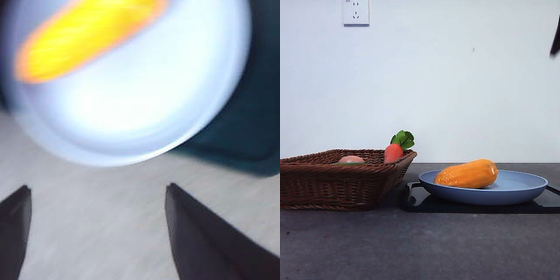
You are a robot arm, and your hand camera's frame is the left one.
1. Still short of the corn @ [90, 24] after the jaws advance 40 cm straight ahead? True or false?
false
